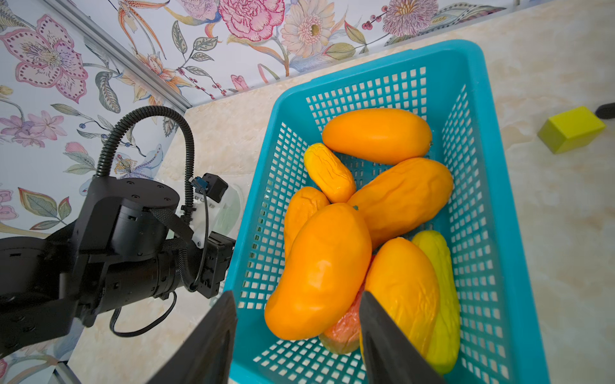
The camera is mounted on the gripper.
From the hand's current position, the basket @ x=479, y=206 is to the right.
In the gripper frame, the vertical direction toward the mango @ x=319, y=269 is down.
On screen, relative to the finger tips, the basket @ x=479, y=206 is higher.
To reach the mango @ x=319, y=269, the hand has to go right.
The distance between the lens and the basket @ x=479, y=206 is 7 in.
